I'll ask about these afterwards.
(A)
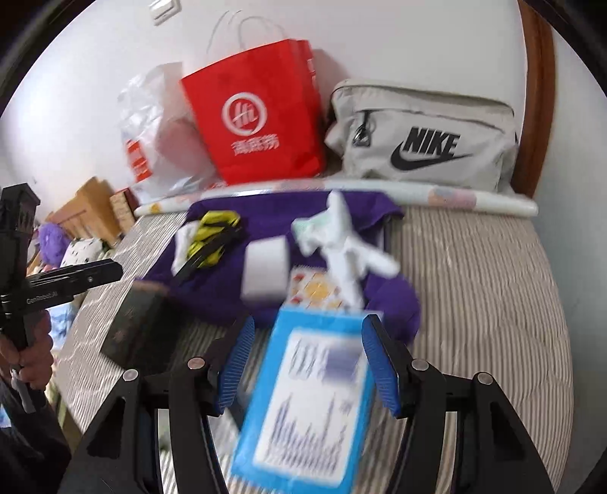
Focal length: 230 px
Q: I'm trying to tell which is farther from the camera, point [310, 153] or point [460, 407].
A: Point [310, 153]
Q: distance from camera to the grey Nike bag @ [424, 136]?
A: 287 mm
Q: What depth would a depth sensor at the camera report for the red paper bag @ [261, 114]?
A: 345 mm
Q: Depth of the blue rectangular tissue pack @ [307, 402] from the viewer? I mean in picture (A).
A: 143 mm
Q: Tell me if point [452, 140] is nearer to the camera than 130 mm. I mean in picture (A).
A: No
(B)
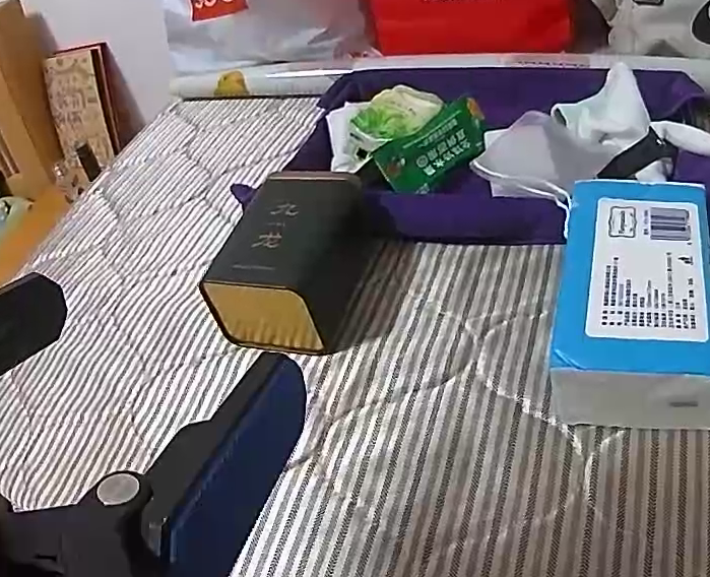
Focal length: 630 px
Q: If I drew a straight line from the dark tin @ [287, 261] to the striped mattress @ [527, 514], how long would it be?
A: 206 mm
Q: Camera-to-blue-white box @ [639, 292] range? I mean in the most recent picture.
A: 309 mm
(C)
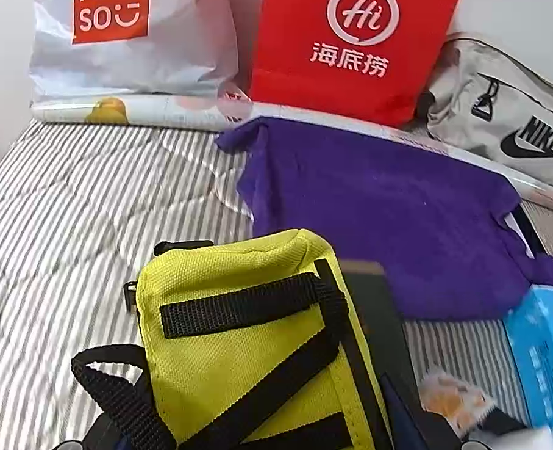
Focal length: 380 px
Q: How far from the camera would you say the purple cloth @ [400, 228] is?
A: 358 mm
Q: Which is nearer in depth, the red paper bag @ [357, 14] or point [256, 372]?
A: Point [256, 372]
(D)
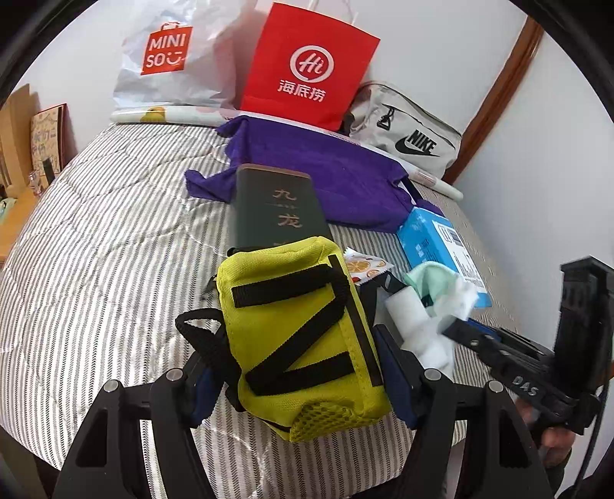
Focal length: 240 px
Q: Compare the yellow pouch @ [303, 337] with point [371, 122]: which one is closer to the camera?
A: The yellow pouch @ [303, 337]
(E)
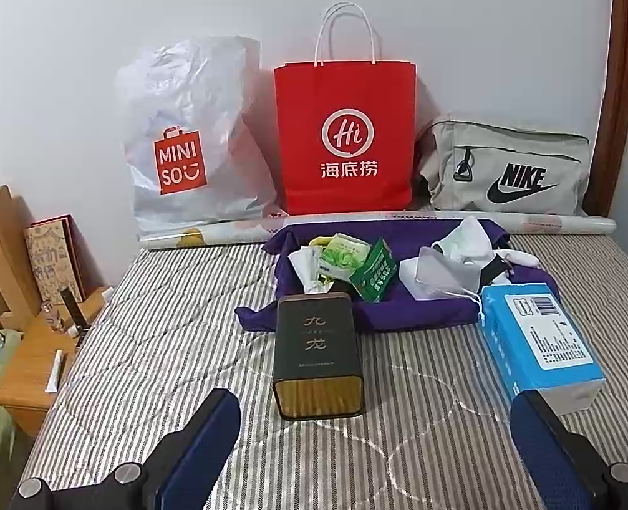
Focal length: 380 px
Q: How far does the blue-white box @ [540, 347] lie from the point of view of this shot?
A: 316 mm
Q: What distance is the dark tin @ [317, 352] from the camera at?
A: 337 mm
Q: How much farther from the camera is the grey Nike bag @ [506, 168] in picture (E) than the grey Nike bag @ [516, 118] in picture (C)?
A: 157 mm
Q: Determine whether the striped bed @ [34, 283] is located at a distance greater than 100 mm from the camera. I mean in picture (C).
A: Yes
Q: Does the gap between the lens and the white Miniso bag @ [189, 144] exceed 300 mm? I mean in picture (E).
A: Yes
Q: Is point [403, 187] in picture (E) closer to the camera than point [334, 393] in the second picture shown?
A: No
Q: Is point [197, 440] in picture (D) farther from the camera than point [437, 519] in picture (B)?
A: No
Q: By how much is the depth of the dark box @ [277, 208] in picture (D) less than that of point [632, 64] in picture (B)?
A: 339 mm
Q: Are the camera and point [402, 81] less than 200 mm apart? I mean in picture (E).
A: No
